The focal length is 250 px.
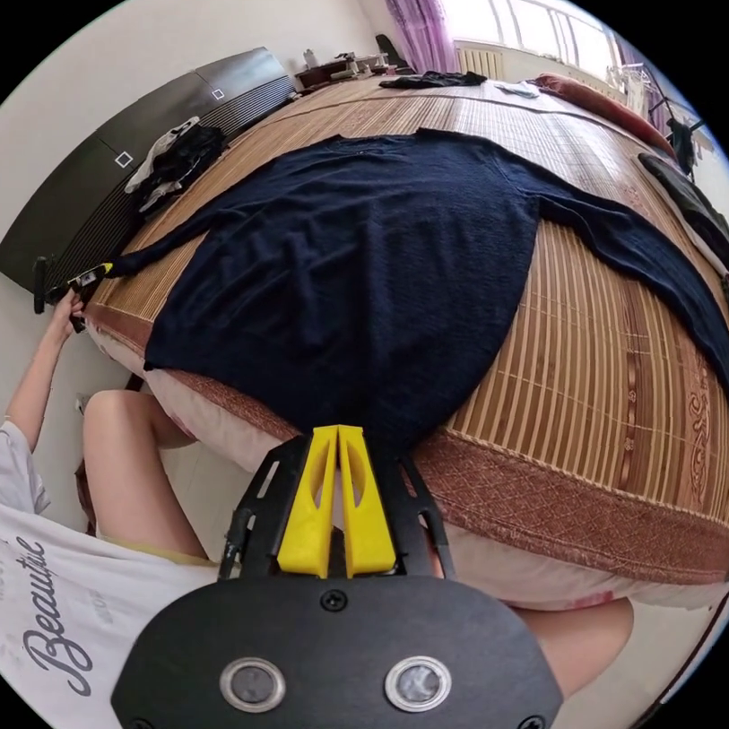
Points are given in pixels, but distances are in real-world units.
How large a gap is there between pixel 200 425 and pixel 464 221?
474 millimetres

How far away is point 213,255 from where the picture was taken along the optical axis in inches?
15.60

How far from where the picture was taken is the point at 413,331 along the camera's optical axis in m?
0.25

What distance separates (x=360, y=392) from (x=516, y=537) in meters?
0.19

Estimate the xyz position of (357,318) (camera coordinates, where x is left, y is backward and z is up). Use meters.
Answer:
(0.007, -0.266, 0.049)

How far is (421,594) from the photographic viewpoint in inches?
1.54

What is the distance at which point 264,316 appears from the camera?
300 millimetres

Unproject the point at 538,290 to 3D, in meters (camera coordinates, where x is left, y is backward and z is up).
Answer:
(-0.193, -0.240, 0.086)

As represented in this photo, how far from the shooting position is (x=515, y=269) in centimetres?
25.3

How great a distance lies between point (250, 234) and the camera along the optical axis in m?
0.39

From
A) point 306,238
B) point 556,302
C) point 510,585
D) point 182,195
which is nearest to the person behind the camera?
point 510,585

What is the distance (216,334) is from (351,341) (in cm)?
19.8

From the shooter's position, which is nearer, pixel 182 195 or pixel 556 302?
pixel 556 302

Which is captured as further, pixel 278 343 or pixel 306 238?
pixel 306 238

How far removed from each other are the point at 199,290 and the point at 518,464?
1.637ft

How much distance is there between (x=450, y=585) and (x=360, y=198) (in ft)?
1.50

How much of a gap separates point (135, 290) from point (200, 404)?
0.51 metres

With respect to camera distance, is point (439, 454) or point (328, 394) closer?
point (439, 454)

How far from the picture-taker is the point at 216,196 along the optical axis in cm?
55.8

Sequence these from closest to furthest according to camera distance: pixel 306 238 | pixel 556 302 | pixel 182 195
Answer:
pixel 556 302 → pixel 306 238 → pixel 182 195

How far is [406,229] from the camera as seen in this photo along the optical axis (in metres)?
0.31

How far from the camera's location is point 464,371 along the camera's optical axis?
217 millimetres

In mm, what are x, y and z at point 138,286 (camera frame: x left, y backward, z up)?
(595, -492, 236)
